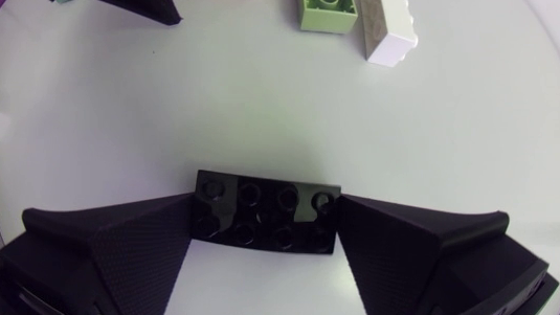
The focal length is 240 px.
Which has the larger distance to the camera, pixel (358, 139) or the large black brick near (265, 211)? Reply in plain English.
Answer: Between pixel (358, 139) and the large black brick near (265, 211), the more distant from the lens is pixel (358, 139).
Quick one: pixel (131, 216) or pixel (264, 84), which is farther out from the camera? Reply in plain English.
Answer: Depth comparison of pixel (264, 84) and pixel (131, 216): the farther is pixel (264, 84).
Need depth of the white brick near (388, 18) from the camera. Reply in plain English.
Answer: The photo places the white brick near (388, 18) at a depth of 10.4 cm.
